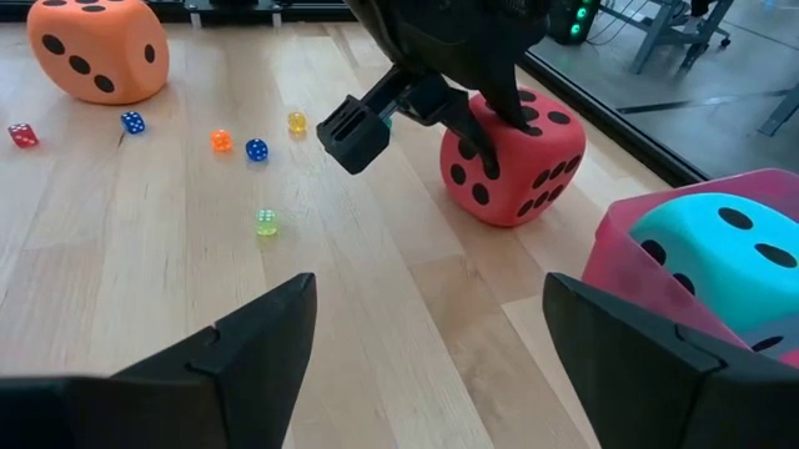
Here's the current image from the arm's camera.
(1) The red die located at (539, 151): how far in front of the fingers, along the direction the hand points (cm)? Round it. Format: JSON
Solution: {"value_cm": 17}
(2) Please state the horizontal and vertical adjustment that aligns the gripper's axis with the orange die located at (220, 136). In cm, please. Round it. Format: JSON Count left and down as positive.
Solution: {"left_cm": 16, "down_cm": 0}
(3) Along the gripper's forward direction, how far do the fingertips have left to the orange die located at (220, 136) (cm)? Round it. Format: JSON
Solution: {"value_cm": 26}
